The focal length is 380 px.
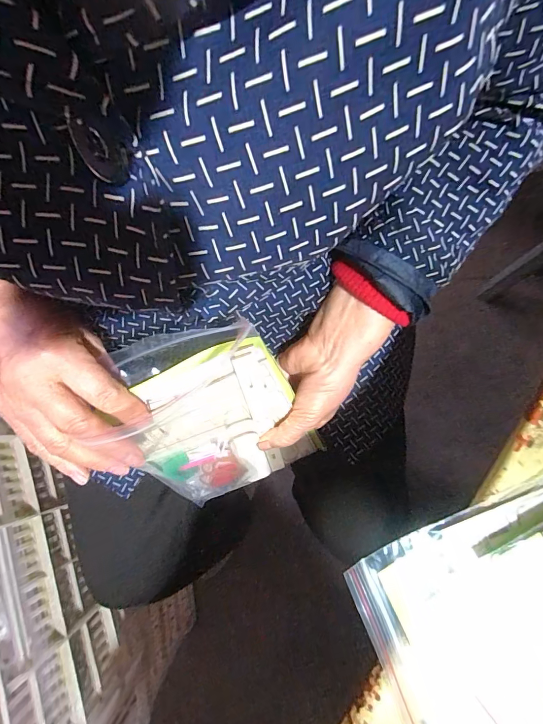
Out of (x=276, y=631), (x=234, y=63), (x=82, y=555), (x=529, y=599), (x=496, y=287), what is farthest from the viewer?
(x=496, y=287)

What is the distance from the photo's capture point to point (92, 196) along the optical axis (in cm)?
14.9

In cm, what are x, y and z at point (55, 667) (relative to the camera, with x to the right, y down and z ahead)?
(-21.6, 30.6, 38.5)

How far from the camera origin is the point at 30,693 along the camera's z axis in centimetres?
34.6

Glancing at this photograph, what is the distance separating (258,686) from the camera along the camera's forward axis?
0.781 meters

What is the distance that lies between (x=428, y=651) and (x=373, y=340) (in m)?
0.204

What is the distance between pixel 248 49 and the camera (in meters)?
0.120

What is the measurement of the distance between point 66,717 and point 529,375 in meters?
0.955

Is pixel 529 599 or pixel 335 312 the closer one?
pixel 529 599

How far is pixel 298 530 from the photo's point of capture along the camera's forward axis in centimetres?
86.4

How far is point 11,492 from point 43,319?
27.5 cm

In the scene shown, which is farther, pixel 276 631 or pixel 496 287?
pixel 496 287

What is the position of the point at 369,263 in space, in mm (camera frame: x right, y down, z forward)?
(74, -74, 289)

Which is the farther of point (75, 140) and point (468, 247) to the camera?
point (468, 247)

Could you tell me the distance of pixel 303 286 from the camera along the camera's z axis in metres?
0.327

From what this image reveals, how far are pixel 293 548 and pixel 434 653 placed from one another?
28.57 inches

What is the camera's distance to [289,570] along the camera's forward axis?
2.803 ft

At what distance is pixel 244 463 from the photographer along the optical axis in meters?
0.375

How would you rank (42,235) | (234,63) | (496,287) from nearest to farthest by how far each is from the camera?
1. (234,63)
2. (42,235)
3. (496,287)

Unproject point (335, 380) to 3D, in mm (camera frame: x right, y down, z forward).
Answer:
(54, 16, 325)

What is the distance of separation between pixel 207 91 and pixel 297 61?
0.031 meters

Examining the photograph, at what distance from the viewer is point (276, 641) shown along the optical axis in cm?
80.7

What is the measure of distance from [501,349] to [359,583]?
34.40 inches
